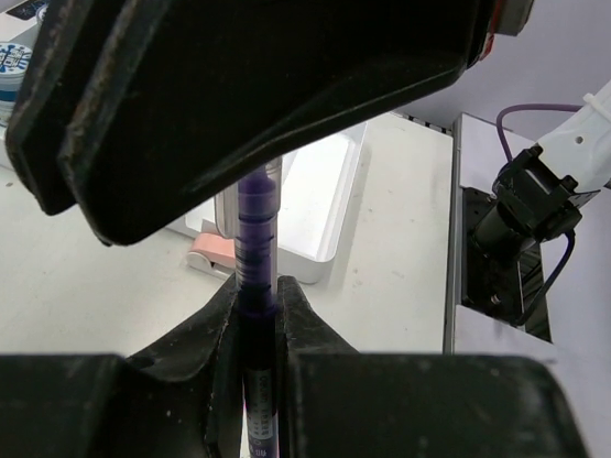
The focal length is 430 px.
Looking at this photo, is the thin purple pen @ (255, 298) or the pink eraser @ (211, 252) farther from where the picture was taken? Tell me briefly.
The pink eraser, by depth.
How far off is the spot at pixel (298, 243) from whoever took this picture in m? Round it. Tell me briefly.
Approximately 0.48 m.
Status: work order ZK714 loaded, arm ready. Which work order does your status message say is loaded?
Work order ZK714
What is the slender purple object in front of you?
It is a purple pen or marker.
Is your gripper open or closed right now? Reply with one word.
Closed
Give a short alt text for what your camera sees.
Robot workspace with grippers and white tray
